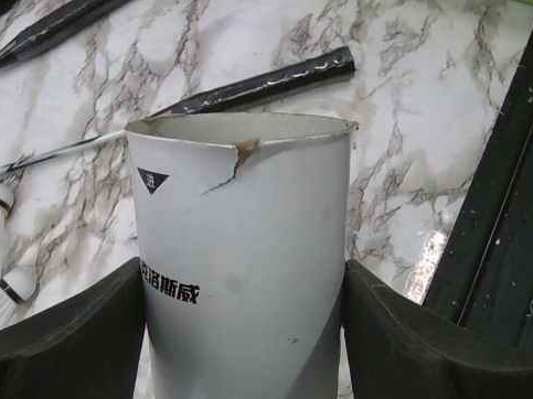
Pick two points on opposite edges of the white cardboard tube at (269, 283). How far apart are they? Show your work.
Actual size ≈ 5.7 cm
Edge pixels: (142, 283), (341, 283)
Size in the image = 341 - 142 = 199 px
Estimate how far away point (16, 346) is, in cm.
7.7
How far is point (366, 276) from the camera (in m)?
0.127
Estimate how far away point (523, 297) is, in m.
0.353
